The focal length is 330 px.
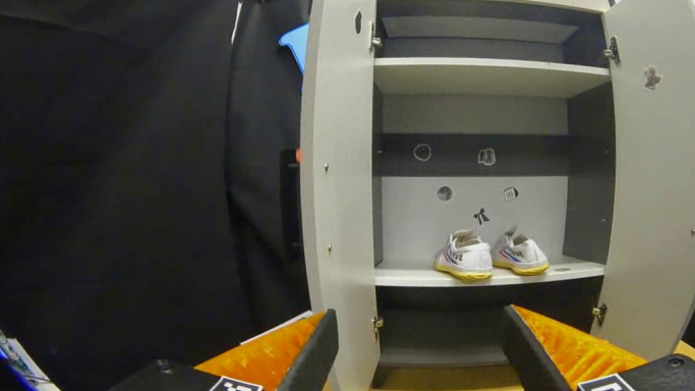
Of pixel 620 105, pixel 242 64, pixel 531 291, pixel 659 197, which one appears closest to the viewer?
pixel 659 197

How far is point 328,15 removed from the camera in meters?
0.32

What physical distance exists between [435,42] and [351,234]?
592 mm

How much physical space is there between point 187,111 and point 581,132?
109.1cm

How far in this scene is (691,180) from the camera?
9.58 inches

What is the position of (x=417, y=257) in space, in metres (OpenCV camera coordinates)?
(0.169, 0.176, 0.783)

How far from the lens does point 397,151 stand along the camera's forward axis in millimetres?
755

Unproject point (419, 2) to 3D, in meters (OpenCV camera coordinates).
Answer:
(0.119, -0.428, 0.521)

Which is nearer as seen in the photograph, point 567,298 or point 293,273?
point 567,298

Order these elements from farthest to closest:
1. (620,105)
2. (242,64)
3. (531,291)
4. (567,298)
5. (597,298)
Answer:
1. (242,64)
2. (531,291)
3. (567,298)
4. (597,298)
5. (620,105)

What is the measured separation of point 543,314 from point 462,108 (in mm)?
609

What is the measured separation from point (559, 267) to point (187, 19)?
4.207 feet

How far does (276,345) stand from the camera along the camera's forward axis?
0.12m

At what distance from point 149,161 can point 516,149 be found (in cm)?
98.2

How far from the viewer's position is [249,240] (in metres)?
1.10

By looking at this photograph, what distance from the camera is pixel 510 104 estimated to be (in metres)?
0.68

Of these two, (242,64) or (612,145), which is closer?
(612,145)

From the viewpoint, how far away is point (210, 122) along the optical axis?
3.247 feet

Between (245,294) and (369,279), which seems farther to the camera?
(245,294)

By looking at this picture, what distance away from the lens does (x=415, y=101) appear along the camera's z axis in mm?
728

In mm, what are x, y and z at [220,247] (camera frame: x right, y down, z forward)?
(-436, 200, 1028)

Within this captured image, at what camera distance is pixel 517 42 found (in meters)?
0.66

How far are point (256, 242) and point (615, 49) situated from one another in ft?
3.85
